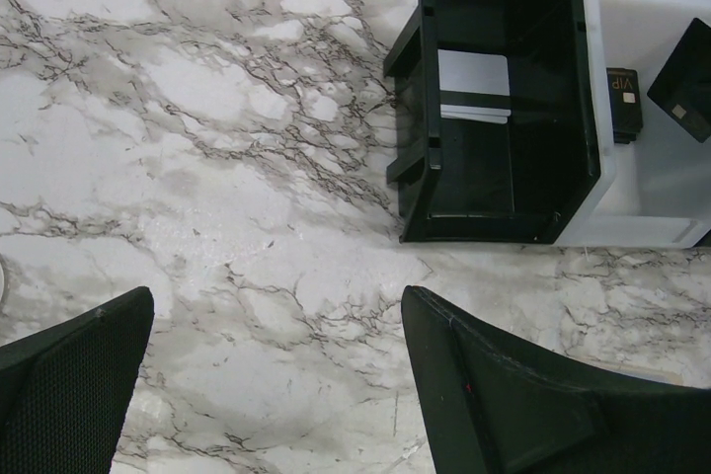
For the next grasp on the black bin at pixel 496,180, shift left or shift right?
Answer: right
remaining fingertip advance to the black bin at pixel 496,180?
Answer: ~182 mm
